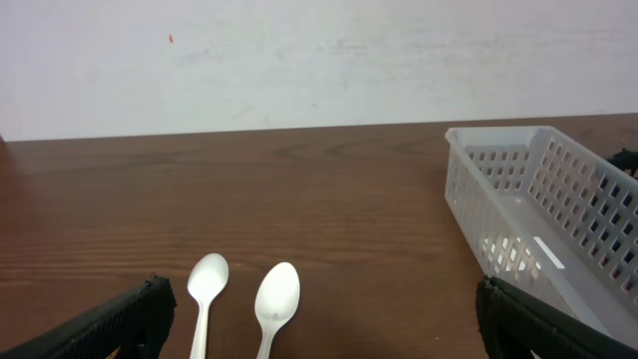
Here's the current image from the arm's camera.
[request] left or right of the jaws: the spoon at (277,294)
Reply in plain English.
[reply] Left, I think.
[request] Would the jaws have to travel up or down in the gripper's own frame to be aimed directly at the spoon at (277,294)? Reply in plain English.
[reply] Go down.
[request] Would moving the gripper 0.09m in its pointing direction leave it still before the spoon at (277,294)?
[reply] yes
